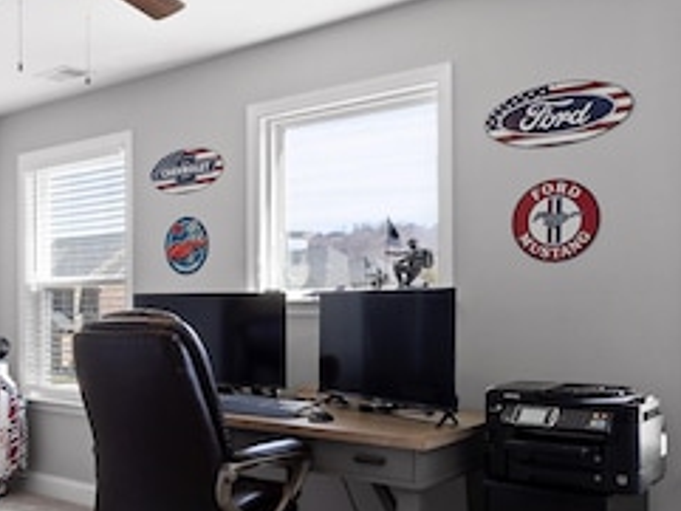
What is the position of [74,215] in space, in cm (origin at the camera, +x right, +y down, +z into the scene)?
(-168, -26, 512)

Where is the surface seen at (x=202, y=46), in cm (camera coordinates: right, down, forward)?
(-72, -105, 428)

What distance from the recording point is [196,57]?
448 cm

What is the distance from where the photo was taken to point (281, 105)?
423cm

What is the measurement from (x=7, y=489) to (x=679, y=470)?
12.2 feet

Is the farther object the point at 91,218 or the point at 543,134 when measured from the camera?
the point at 91,218

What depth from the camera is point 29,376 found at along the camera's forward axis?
17.1 ft

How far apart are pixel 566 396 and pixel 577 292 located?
0.67m

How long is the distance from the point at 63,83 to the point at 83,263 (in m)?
1.10

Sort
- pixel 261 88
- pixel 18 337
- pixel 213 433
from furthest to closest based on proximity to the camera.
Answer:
pixel 18 337 > pixel 261 88 > pixel 213 433

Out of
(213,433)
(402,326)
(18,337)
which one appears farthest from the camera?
(18,337)

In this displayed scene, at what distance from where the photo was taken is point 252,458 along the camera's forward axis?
269 centimetres

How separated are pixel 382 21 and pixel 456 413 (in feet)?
5.84

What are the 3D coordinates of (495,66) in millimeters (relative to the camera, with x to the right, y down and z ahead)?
(578, -751, 3679)

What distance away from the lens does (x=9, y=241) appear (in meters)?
5.33

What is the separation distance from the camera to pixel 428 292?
11.0 ft

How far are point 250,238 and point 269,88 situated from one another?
2.46 feet

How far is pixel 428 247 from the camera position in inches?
152

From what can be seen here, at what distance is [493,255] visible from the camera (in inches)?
144

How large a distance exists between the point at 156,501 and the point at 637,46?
7.69 feet

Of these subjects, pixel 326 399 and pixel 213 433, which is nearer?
pixel 213 433

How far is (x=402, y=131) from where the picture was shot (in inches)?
157

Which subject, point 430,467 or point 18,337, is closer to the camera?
point 430,467
